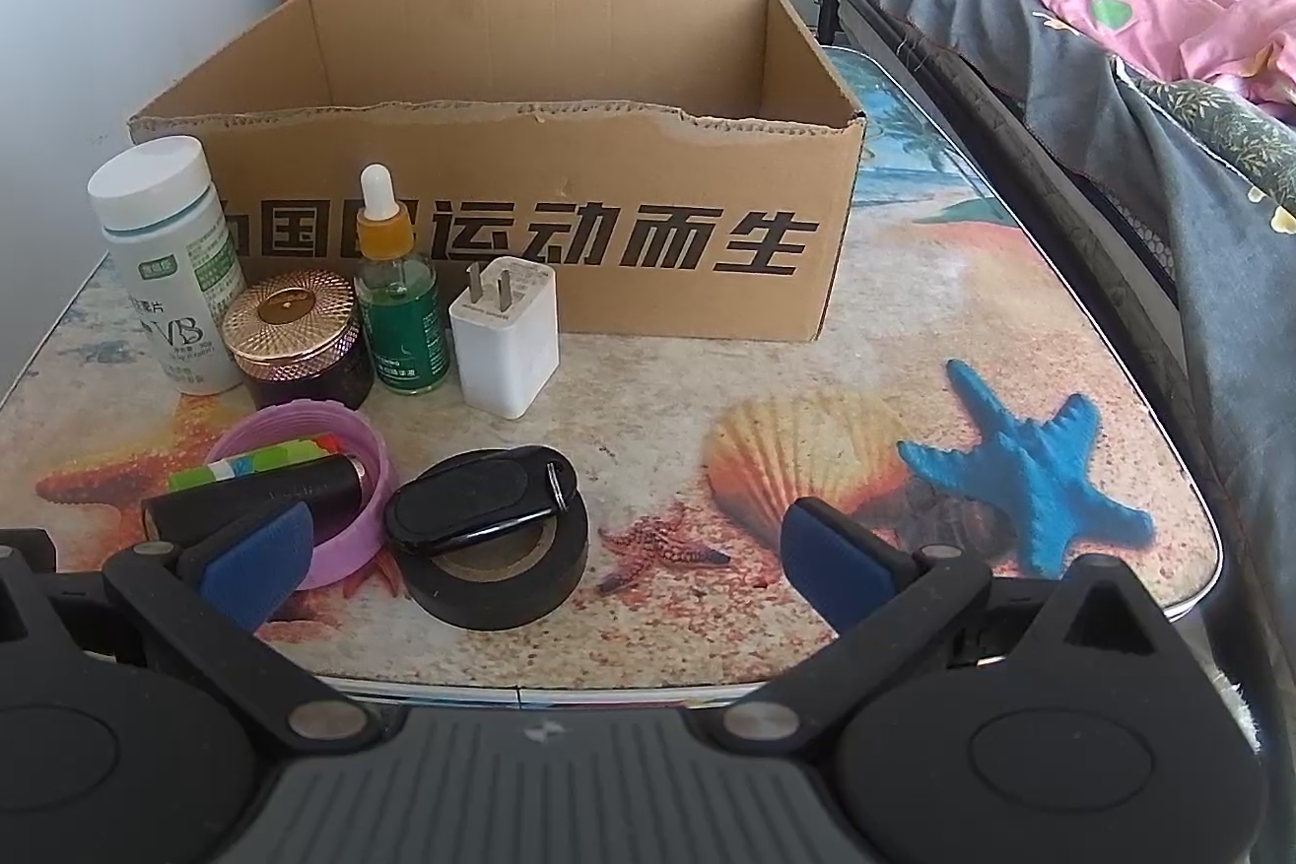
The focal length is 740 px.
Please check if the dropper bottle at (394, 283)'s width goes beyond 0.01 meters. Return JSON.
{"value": true}
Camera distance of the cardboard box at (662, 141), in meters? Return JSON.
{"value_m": 0.265}
